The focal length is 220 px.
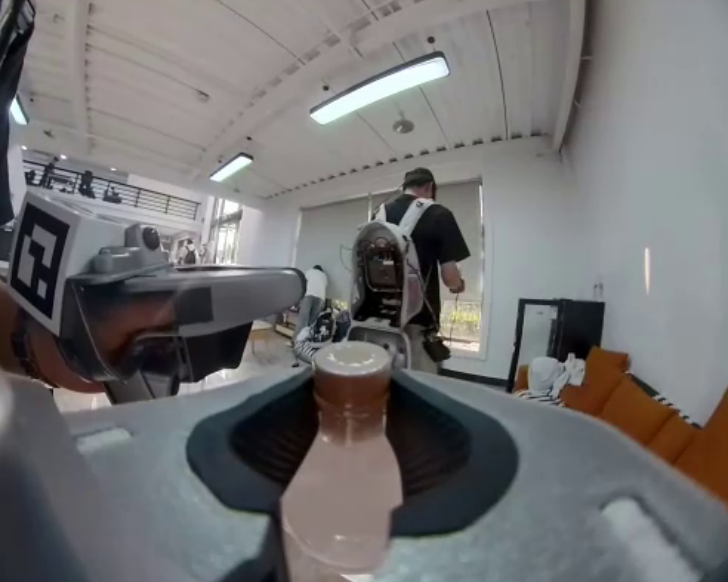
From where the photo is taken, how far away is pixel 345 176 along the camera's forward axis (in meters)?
3.81

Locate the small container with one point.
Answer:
[341,479]

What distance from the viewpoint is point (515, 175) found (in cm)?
237.2

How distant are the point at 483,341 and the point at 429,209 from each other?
7.634 feet

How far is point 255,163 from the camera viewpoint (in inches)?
127.76

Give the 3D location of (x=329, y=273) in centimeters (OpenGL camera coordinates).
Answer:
(-69.3, 35.0, -438.9)

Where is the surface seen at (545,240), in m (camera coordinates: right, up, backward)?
(2.176, 0.534, -2.236)

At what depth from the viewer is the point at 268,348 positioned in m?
3.48

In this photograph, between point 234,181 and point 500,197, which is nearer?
point 500,197

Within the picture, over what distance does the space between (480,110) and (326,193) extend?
3.11 meters

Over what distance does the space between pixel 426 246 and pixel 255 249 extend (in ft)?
19.06

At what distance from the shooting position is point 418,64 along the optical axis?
106.7cm

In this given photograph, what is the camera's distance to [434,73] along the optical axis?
112.8 centimetres

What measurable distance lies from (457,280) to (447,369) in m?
2.29

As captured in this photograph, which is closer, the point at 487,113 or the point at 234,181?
the point at 487,113

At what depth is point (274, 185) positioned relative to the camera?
4.30m

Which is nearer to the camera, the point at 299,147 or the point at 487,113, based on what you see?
the point at 487,113

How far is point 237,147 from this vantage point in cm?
266.9
